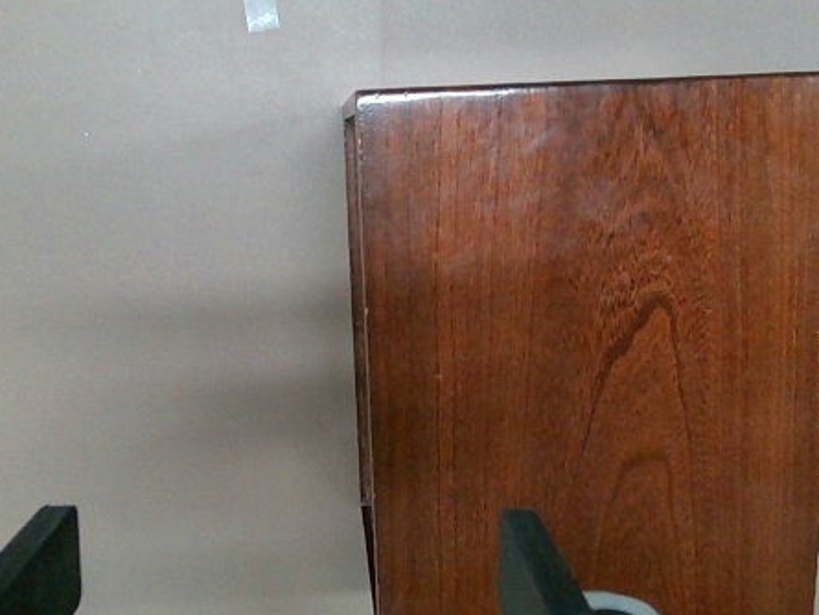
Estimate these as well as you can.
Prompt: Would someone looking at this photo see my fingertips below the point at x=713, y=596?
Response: No.

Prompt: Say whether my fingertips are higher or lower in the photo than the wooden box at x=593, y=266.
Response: The fingertips are lower in the photo.

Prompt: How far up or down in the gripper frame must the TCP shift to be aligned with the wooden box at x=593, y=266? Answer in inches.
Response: The gripper should go 1.5 inches up.

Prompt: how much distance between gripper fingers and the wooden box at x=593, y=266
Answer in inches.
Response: About 10.3 inches straight-line.

